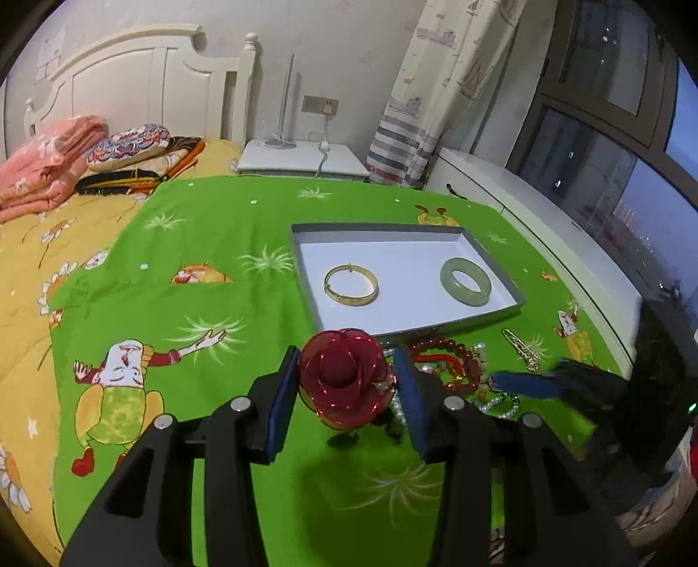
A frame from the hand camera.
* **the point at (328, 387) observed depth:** 4.1 inches
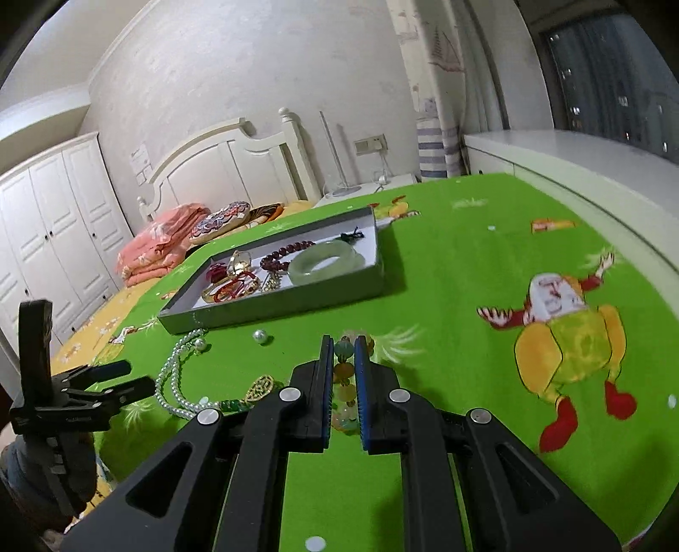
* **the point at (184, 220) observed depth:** 56.2 inches
